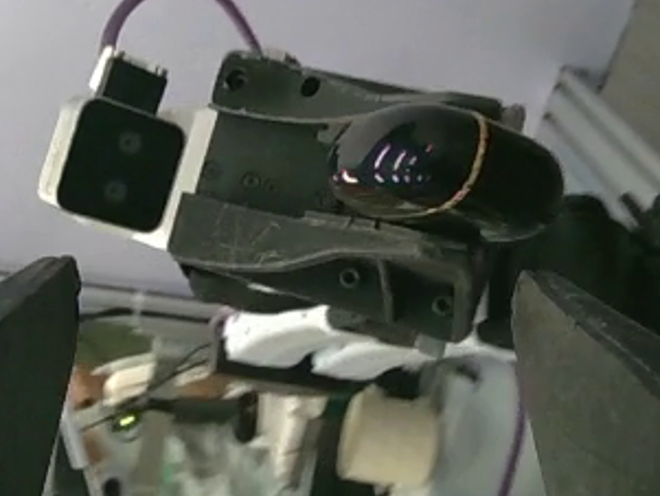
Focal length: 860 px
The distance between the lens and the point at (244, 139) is 28.5cm.
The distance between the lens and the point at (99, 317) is 80.0cm.
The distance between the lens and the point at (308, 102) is 25.8cm.
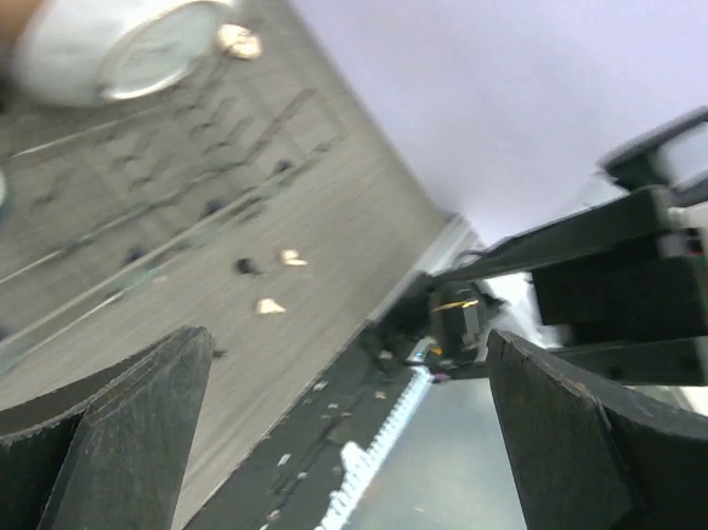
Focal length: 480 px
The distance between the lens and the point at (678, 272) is 22.2cm.
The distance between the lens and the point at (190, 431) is 13.0cm.
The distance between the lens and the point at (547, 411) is 10.0cm.
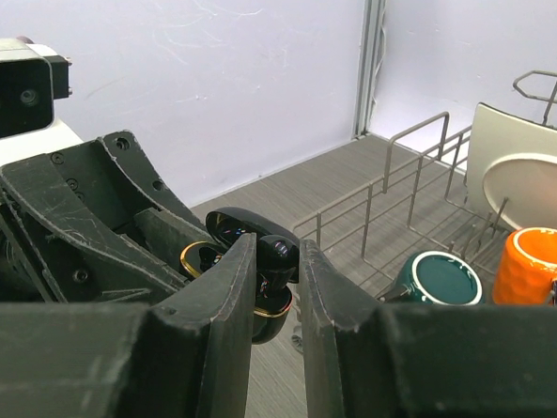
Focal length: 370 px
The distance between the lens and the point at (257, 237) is 16.0cm.
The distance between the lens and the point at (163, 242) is 19.5cm.
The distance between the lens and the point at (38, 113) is 19.4cm.
